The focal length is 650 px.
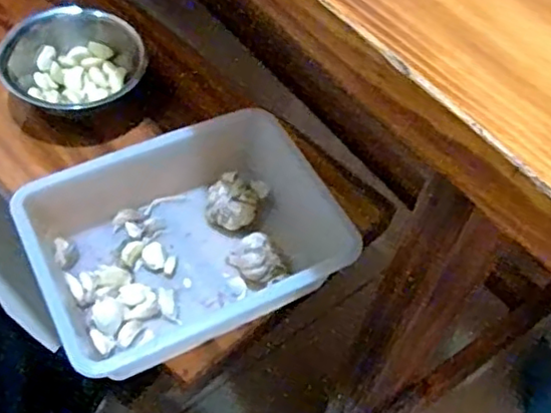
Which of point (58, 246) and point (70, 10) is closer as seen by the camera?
point (58, 246)

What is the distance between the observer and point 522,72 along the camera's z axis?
336 mm

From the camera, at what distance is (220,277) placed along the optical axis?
24.93 inches

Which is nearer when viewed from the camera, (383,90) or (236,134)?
(383,90)

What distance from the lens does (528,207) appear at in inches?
11.93

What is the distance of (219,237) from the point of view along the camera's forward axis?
0.666 m

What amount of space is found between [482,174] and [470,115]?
0.029m

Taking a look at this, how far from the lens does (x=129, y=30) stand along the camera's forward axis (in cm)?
74.3

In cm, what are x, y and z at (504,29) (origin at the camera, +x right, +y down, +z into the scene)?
(12.6, -9.7, 35.7)

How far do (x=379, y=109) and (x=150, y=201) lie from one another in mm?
364

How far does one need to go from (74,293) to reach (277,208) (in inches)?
8.41

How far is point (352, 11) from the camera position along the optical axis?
1.169ft

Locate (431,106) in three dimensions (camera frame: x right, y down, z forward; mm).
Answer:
(78, -50, 327)

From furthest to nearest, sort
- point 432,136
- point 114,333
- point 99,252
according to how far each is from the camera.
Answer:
point 99,252 > point 114,333 > point 432,136

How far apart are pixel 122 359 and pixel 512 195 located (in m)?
0.334

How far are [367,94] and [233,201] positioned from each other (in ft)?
0.992

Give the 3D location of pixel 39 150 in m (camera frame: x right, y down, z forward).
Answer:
(-0.270, -0.064, 0.739)

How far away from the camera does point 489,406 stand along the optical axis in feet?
3.234

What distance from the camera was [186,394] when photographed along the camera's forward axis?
98.4 cm

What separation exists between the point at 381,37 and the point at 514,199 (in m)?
0.111

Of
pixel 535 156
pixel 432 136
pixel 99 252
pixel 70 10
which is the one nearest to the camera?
pixel 535 156

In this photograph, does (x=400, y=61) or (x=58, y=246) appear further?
(x=58, y=246)

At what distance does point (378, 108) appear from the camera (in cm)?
35.4
